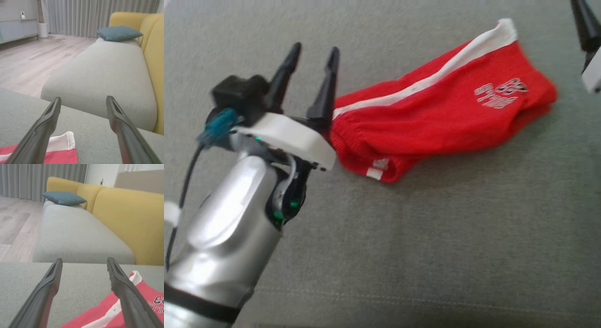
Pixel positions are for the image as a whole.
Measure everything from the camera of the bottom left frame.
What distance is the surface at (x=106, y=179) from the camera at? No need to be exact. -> Approximately 194 cm.
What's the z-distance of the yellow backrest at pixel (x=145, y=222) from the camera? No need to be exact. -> Approximately 68 cm.
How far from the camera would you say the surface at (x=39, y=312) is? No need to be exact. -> Approximately 6 cm.
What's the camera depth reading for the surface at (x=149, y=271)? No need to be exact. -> Approximately 45 cm.
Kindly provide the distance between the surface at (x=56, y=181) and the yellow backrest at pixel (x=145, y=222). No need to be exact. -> Approximately 237 cm.
